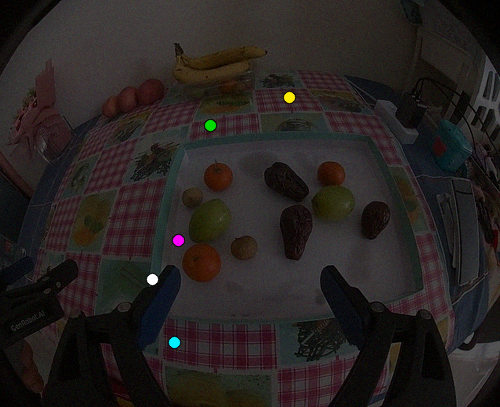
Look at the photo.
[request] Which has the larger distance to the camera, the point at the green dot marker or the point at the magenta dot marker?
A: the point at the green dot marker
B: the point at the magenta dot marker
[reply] A
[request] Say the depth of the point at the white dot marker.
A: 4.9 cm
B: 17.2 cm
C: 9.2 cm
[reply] B
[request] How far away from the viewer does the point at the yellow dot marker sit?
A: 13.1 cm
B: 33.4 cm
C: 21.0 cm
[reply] B
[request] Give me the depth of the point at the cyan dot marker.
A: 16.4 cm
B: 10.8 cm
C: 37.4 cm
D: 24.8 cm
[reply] A
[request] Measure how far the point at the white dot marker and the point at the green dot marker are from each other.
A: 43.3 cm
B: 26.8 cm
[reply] B
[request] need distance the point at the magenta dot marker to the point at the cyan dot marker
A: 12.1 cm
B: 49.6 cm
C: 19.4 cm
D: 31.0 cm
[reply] A
